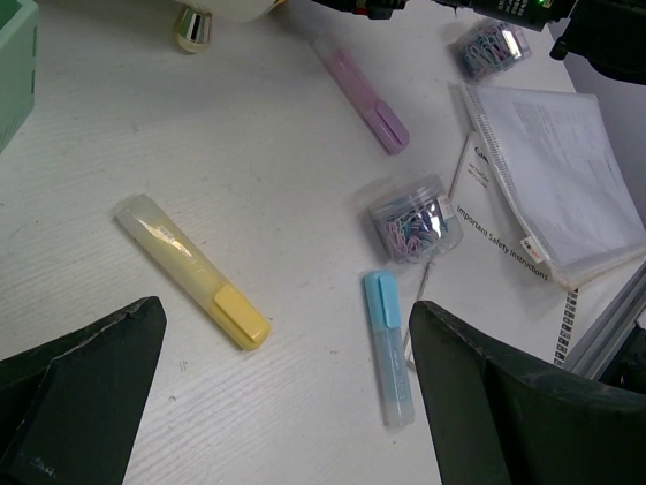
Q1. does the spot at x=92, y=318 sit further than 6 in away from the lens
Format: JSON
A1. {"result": true}

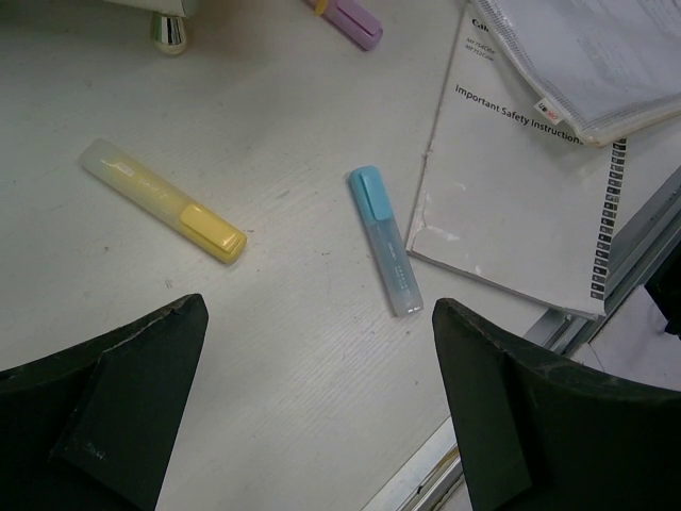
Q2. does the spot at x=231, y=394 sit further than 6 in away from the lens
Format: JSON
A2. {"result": true}

